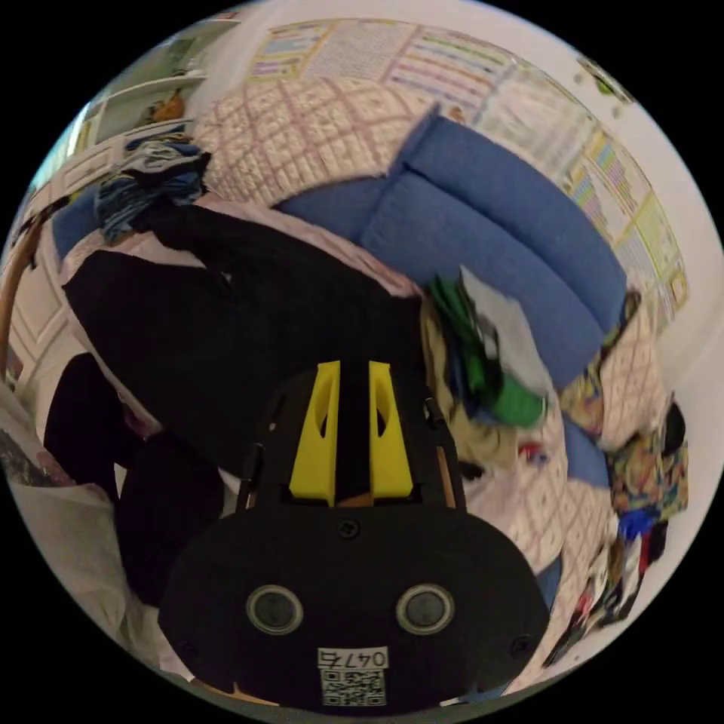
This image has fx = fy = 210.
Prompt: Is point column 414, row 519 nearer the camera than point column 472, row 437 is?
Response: Yes.

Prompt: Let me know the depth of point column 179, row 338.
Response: Around 0.304 meters.

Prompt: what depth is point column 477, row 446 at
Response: Around 0.336 meters.

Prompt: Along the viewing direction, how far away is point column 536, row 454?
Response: Around 0.468 meters.

